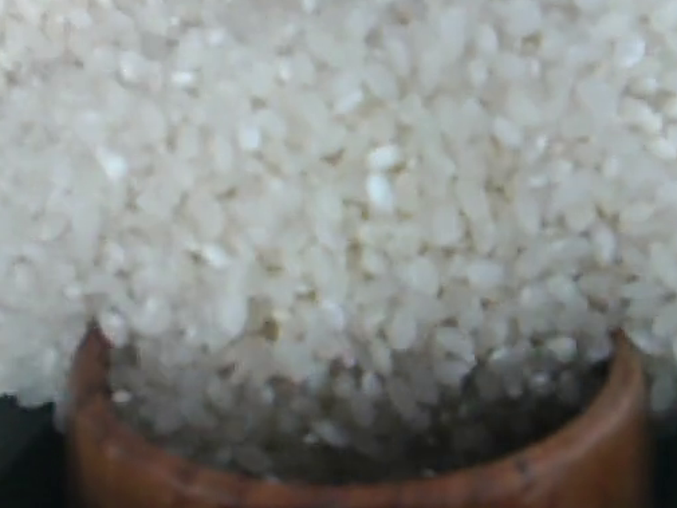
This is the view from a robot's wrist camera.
**Question:** Give a pixel on the wooden cup, and its distance along the optical axis in m. Answer in JSON.
**Answer:** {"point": [351, 496], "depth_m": 0.063}

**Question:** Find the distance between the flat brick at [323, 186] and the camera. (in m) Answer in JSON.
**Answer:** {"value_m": null}

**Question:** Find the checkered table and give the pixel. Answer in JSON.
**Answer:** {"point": null}

